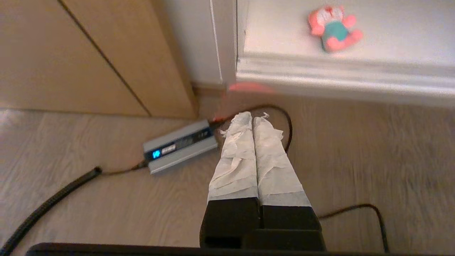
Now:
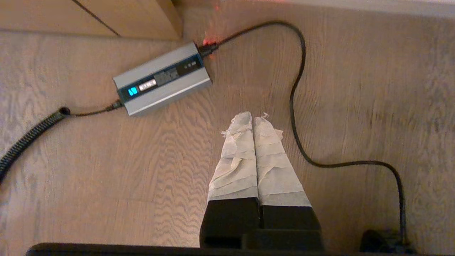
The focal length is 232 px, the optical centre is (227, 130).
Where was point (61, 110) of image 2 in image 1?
[95, 168]
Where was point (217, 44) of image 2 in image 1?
[223, 120]
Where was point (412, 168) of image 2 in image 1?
[400, 223]
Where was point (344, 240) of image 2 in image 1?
out of view
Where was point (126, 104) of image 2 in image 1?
[149, 163]
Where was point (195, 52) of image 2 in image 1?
[207, 125]
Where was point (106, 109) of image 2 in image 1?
[131, 169]
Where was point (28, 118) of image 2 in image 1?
[65, 178]
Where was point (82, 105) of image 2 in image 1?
[112, 167]
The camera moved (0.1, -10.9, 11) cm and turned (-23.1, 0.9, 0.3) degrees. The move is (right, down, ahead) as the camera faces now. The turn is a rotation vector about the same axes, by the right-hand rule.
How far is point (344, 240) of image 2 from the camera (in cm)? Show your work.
Match in image 1: out of view, so can't triangulate
Estimated depth: about 57.9 cm
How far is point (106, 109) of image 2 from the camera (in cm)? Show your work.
Match in image 1: (131, 169)
Lens distortion: small
Without the rotation = (131, 169) rotated by (23.1, -0.9, -0.3) degrees = (125, 75)
Shift in y = 75 - 109 = -34 px
Pixels from centre = 75 - 130 = -55 px
Depth = (focal length * move down - pixels from centre * move ahead) / shift = (232 * (-10.9) - (-55) * 11) / (-34) = (-2528.8 - (-605)) / (-34) = -1923.8 / (-34) = 56.6 cm
